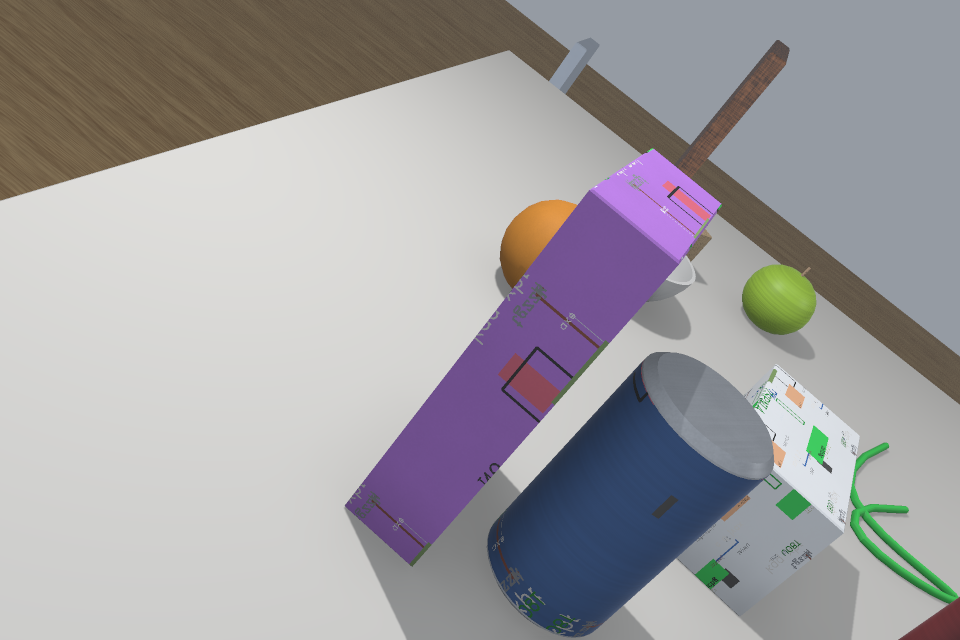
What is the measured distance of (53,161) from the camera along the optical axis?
174.9cm

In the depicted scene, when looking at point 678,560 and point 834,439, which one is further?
point 834,439

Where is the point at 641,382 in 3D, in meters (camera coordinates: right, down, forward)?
(0.063, 0.024, 0.352)

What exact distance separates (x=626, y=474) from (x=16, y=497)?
0.217 meters

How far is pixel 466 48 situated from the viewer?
12.688 feet

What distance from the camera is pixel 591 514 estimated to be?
36.1 cm

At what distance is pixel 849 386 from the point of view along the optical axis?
2.845ft

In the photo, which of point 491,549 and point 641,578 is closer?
point 641,578

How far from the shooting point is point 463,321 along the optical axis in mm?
548

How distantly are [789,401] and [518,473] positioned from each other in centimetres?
17.8

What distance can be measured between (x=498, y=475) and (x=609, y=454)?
0.112 metres

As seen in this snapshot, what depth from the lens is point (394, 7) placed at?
3.717 meters

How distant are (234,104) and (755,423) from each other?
218.2 centimetres

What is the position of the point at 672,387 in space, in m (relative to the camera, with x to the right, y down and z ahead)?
(0.075, 0.026, 0.350)

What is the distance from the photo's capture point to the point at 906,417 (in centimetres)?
89.6

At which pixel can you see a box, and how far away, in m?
[534, 349], 0.324 m

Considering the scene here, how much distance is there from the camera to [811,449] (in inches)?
19.62

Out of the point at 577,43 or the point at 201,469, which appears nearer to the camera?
the point at 201,469
